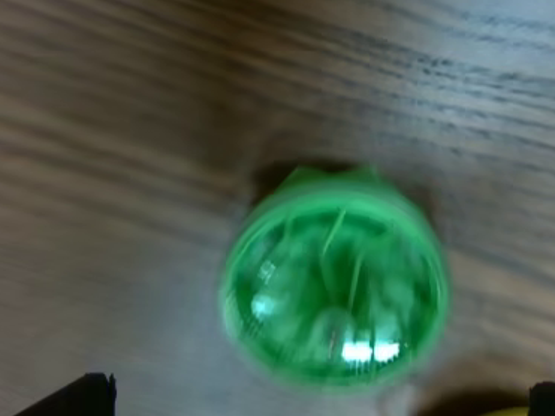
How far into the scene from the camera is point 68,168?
13.2cm

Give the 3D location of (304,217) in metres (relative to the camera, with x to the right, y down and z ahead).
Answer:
(0.006, 0.002, 0.102)

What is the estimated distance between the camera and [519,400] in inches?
5.48

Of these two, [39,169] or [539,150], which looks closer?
[539,150]

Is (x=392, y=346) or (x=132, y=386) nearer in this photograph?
(x=392, y=346)

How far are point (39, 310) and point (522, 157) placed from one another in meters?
0.142

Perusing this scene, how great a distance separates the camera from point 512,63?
106 mm

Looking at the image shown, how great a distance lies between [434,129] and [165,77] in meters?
0.065

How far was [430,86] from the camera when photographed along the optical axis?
0.364 ft

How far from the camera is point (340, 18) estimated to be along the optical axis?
0.357ft

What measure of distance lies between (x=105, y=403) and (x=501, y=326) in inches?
4.06

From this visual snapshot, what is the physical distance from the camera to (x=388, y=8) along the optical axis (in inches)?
4.19

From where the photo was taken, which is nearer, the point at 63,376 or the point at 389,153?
the point at 389,153

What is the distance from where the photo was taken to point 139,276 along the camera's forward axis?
141 mm

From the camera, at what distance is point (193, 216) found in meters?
0.132

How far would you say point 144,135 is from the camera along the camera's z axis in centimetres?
12.5

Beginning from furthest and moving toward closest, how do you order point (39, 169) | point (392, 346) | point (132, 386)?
1. point (132, 386)
2. point (39, 169)
3. point (392, 346)

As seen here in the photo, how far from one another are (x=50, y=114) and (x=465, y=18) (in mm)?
102

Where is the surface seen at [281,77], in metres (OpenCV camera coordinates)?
(0.001, -0.031, 0.115)

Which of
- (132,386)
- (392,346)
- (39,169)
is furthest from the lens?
(132,386)

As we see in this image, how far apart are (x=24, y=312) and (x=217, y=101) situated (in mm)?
89

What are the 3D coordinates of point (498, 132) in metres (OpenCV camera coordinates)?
(0.053, -0.018, 0.112)

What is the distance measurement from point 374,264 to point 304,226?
1.7 centimetres
